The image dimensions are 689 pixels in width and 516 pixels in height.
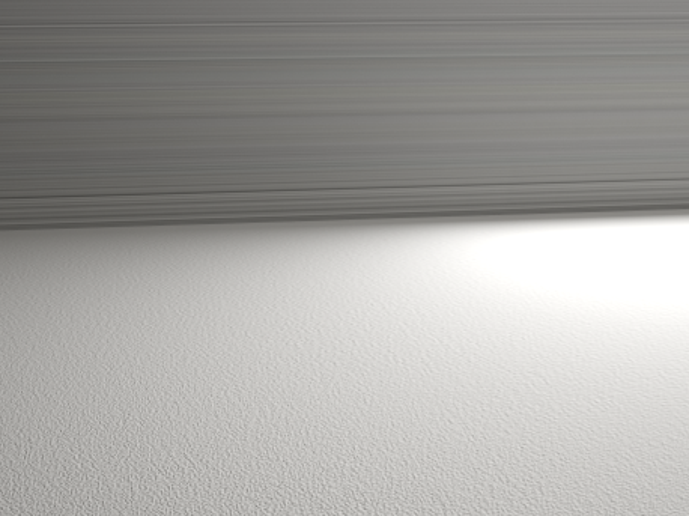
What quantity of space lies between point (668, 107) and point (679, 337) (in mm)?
1457

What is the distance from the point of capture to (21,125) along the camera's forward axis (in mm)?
3781

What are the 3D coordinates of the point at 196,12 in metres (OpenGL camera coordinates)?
(-0.43, 0.70, -3.78)

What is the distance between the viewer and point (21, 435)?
2.23 metres

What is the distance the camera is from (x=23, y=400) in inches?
94.6

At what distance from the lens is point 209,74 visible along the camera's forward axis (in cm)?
383

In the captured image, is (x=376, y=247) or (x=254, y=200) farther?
(x=254, y=200)

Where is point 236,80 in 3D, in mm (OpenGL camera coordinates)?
(-313, 517, -3844)

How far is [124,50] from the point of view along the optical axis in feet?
12.4

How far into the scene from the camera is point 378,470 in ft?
6.85

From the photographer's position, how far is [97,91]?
379 centimetres

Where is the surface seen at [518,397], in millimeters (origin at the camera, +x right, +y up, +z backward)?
(312, -250, -2416)

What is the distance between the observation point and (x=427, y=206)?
13.2ft

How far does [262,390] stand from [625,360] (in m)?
0.72

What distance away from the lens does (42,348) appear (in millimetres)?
2715

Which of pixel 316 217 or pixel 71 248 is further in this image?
pixel 316 217

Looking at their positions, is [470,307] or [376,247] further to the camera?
[376,247]

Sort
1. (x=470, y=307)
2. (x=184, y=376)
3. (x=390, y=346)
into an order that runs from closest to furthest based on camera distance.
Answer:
(x=184, y=376) → (x=390, y=346) → (x=470, y=307)

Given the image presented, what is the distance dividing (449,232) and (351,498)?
190 cm

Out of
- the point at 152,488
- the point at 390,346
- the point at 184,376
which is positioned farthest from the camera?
the point at 390,346

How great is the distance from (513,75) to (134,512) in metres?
2.37

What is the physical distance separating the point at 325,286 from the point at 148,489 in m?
1.24

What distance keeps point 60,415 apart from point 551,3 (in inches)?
87.0
